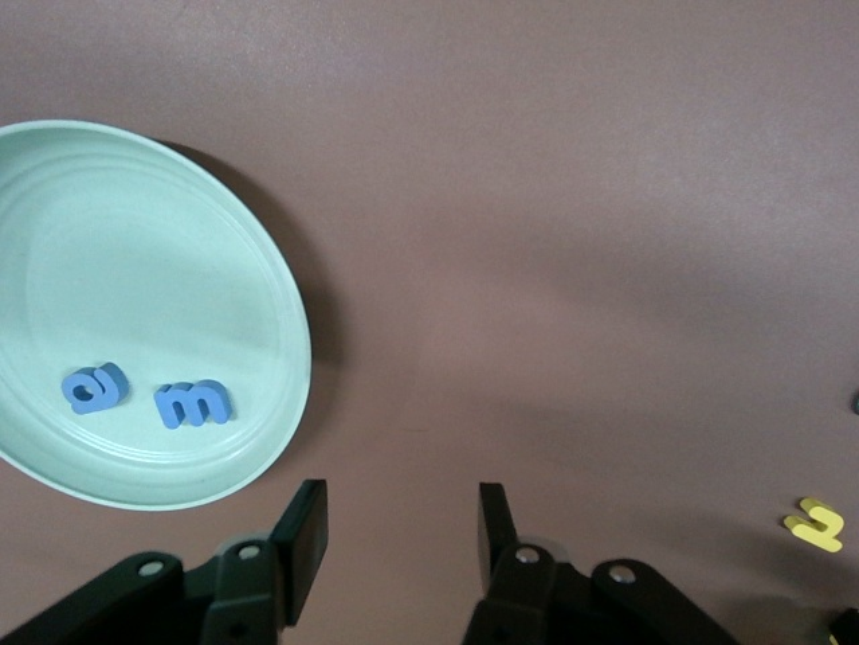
left or right: which way should the small blue letter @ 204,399 move to be centred horizontally in the shot?

right

right or left: to end up in the horizontal centre of the frame, which way does the round pale mint-green plate @ 138,268 move?

right

To land on the round pale mint-green plate @ 138,268, should the small blue letter move up or down on screen?

up

